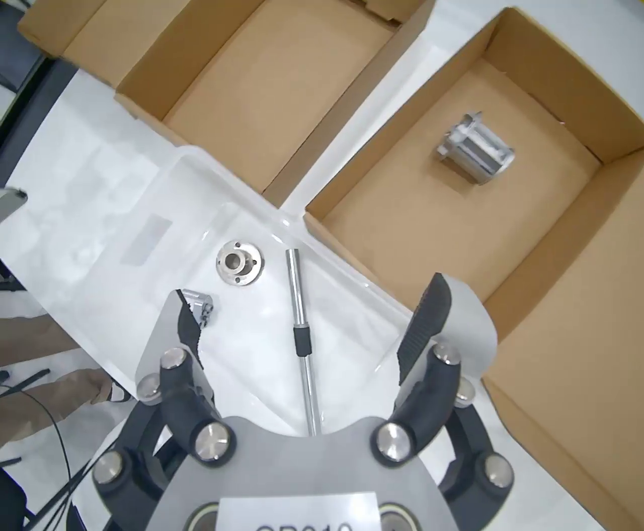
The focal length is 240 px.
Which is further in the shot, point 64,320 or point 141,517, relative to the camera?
point 64,320

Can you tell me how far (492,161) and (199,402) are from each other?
1.042 ft

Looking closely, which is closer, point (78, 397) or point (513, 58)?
point (513, 58)

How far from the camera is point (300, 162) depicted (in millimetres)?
271

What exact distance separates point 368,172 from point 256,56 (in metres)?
0.214

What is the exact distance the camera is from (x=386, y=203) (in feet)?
0.982

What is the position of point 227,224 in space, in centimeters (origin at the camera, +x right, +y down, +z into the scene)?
(-11.3, -4.8, 30.0)

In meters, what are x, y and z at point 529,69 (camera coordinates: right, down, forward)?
(0.246, -0.229, 0.253)

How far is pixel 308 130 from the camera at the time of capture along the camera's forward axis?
292 millimetres

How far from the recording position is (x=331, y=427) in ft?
0.936

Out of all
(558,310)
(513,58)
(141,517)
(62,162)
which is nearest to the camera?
(141,517)

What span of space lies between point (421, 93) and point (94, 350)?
20.04 inches

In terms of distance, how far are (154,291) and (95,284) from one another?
2.53 inches

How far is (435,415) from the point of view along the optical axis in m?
0.064

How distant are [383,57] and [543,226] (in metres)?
0.273

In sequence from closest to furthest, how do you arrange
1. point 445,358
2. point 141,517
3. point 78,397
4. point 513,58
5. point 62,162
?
point 141,517 → point 445,358 → point 513,58 → point 62,162 → point 78,397

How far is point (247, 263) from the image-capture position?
0.930 feet

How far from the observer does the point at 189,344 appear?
0.298 ft

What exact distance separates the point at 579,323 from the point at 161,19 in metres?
0.554

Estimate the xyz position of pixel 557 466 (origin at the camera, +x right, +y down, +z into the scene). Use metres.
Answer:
(0.199, 0.168, 0.178)

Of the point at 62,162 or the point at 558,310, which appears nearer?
the point at 558,310

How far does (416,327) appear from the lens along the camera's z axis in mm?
95

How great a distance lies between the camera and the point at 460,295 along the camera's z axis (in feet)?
0.284
